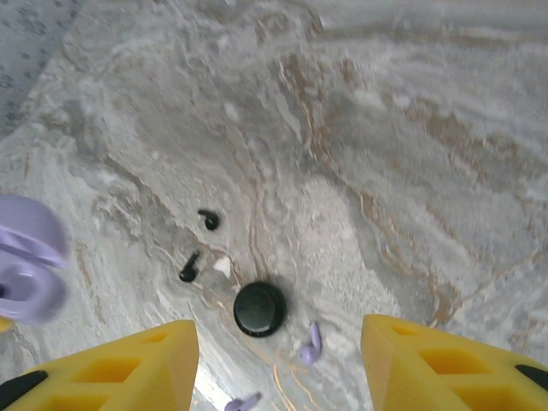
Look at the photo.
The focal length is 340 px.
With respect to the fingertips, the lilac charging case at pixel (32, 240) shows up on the left side of the frame.
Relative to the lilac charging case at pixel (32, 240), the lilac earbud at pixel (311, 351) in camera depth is farther.
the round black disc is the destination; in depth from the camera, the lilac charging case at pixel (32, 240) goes farther
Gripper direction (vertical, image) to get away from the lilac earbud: up.
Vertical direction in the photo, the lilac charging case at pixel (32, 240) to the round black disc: down.
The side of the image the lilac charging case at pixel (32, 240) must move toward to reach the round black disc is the right.
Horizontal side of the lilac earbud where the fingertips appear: left
